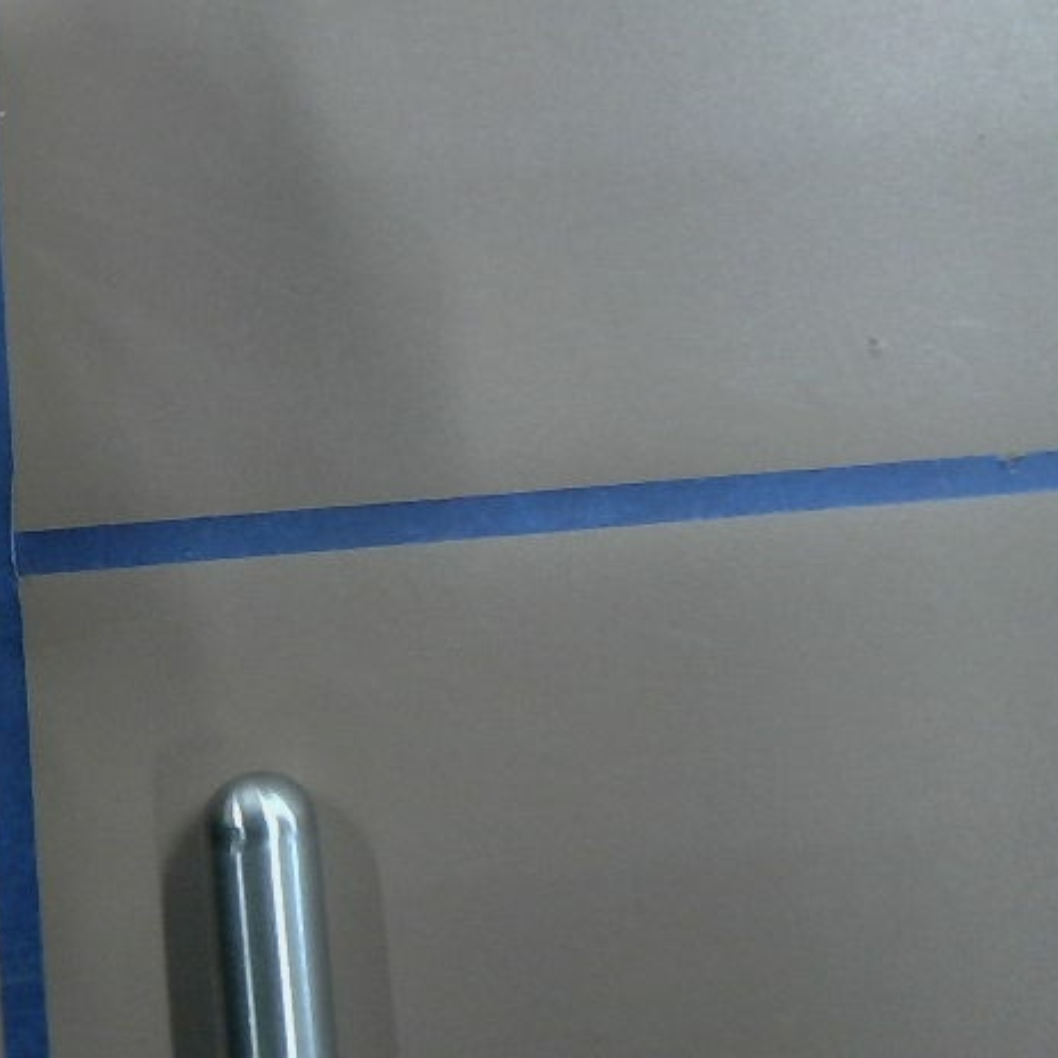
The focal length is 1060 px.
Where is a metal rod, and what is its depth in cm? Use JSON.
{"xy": [263, 828], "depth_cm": 23.4}
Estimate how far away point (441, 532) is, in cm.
24.4
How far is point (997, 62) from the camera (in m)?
0.259
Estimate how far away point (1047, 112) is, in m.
0.259
